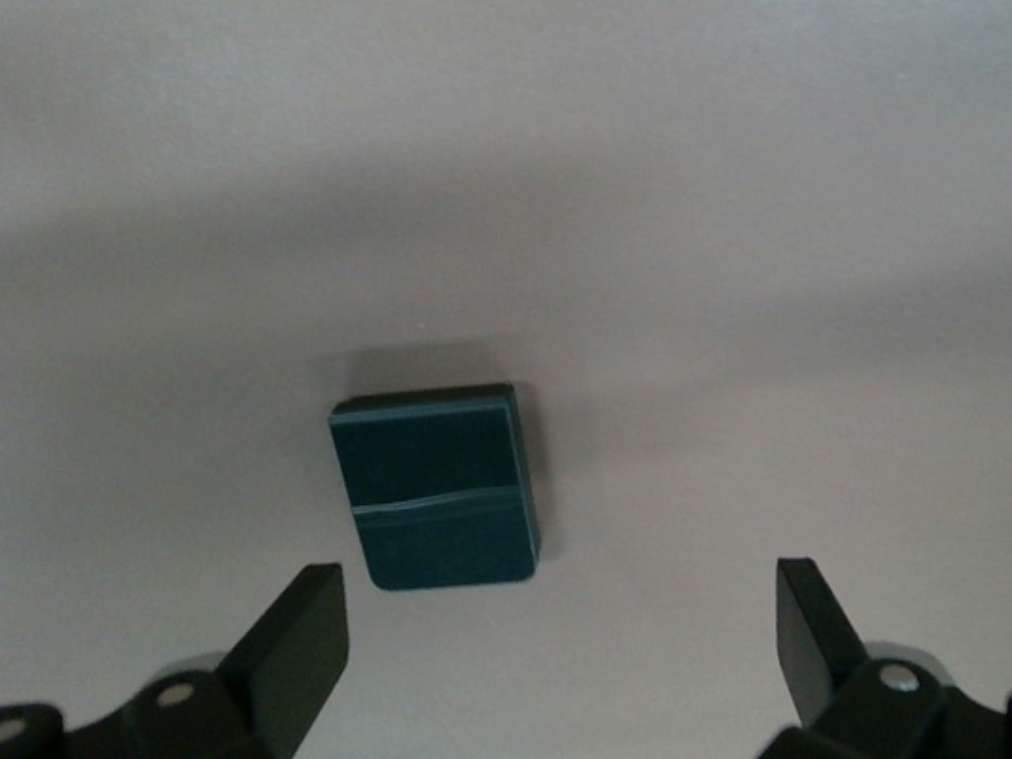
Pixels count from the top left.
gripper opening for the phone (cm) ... 7
